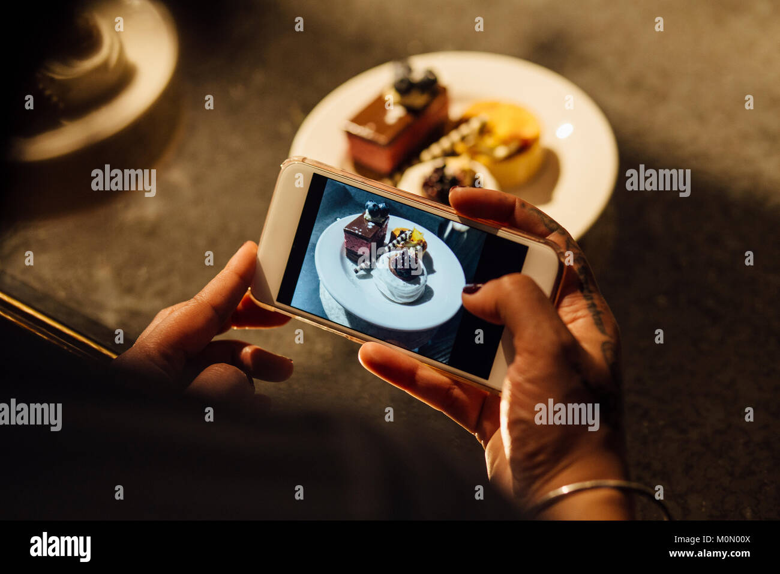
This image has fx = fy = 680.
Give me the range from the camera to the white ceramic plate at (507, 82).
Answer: The white ceramic plate at (507, 82) sits about 50.1 cm away.
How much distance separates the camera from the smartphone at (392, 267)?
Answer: Close to 32.4 cm.
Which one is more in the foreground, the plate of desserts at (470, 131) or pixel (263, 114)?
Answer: Pretty sure it's the plate of desserts at (470, 131).
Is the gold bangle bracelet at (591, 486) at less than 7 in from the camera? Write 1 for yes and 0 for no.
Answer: 0
